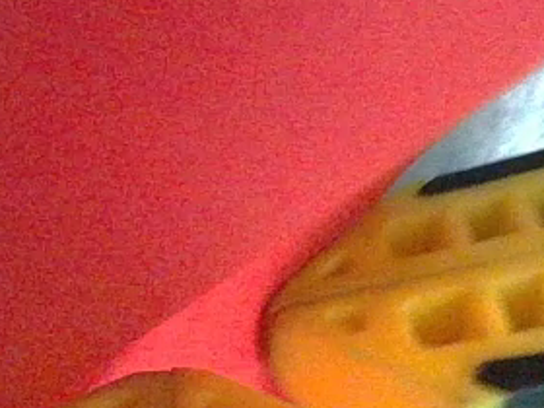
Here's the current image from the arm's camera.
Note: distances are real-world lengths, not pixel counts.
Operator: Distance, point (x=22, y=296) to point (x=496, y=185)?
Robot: 0.088m.
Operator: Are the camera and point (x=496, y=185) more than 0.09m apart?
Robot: Yes.
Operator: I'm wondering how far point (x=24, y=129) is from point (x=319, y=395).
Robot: 0.072m.
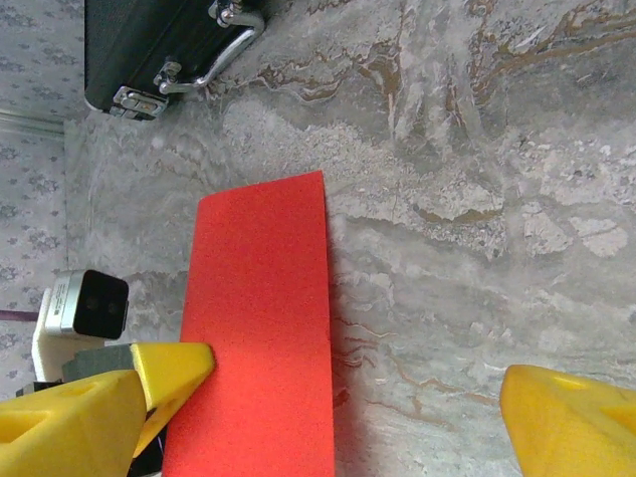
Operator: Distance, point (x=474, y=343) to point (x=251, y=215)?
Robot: 0.138m.
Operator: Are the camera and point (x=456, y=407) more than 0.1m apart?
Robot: Yes.
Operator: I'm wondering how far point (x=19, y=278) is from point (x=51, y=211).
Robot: 0.140m.
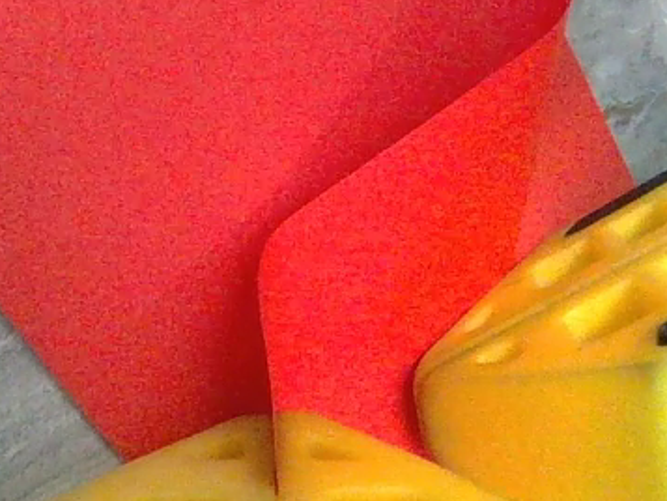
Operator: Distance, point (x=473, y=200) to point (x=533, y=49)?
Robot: 0.029m.
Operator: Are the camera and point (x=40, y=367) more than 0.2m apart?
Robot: No.
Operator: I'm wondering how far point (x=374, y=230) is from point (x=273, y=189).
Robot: 0.016m.
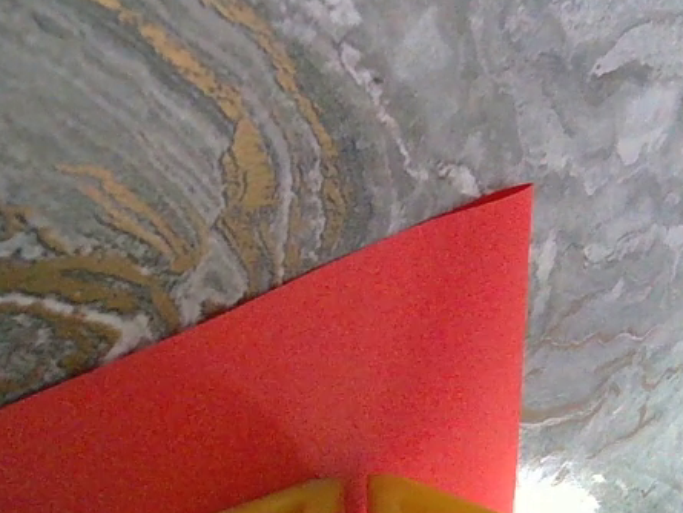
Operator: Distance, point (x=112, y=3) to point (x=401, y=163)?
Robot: 0.040m.
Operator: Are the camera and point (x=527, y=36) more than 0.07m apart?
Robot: Yes.
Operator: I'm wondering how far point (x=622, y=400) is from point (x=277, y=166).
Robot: 0.136m.
